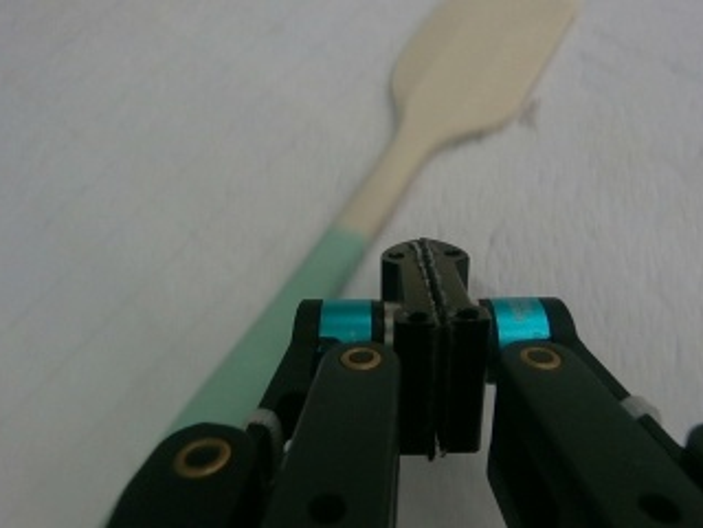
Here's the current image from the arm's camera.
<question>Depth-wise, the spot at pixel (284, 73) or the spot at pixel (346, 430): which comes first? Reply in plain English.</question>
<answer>Between the spot at pixel (284, 73) and the spot at pixel (346, 430), the one that comes first in depth is the spot at pixel (346, 430).</answer>
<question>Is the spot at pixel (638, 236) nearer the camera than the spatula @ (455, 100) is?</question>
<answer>yes</answer>
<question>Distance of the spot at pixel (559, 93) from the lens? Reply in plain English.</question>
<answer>The range from the camera to the spot at pixel (559, 93) is 5.5 inches.</answer>
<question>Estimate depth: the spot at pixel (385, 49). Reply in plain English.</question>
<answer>The depth of the spot at pixel (385, 49) is 6.1 inches.</answer>
